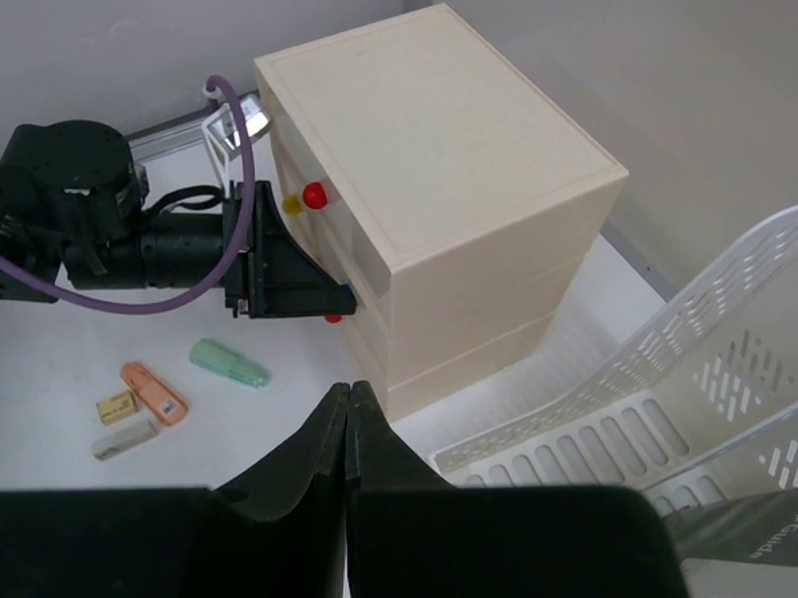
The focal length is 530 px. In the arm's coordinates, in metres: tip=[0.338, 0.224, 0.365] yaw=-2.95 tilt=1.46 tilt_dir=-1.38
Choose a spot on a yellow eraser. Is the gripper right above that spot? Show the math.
Yellow eraser: pixel (117, 408)
Where the gripper would land: (359, 578)
Offset right in the picture ≈ -0.231 m
Offset up in the picture ≈ 0.147 m
Picture right, in the arm's axes = (cos(yaw), sin(yaw)) = (cos(-2.95), sin(-2.95)) = (-0.982, -0.190)
Picture up, in the arm's axes = (-sin(yaw), cos(yaw)) = (0.190, -0.982)
Move = offset right * picture right + offset up * picture up = -0.231 * (-0.982, -0.190) + 0.147 * (0.190, -0.982) = (0.255, -0.100) m
Target = tip + move = (0.338, 0.224) + (0.255, -0.100) = (0.593, 0.124) m
Distance to move = sqrt(0.255^2 + (-0.100)^2) = 0.274 m
Lined up (within 0.02 m)? 0.274 >= 0.02, so no
